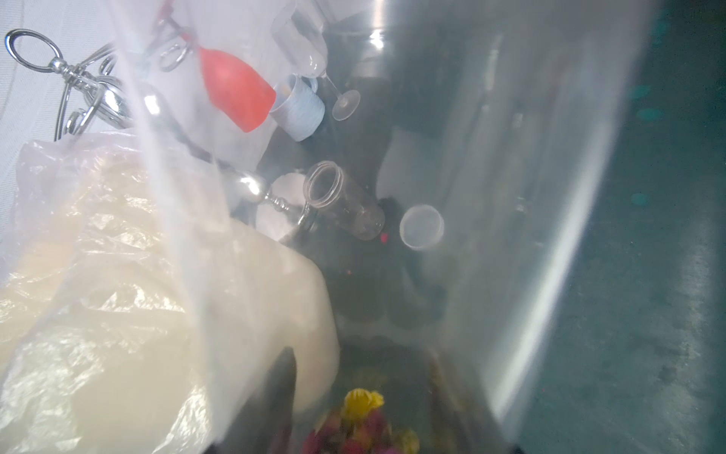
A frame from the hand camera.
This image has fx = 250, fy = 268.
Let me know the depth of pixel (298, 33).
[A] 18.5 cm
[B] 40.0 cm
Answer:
B
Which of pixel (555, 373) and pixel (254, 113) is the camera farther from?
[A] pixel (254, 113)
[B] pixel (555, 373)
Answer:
A
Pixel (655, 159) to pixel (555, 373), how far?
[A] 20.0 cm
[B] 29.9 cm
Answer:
A
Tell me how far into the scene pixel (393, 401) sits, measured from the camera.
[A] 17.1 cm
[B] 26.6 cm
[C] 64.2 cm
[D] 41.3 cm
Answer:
B
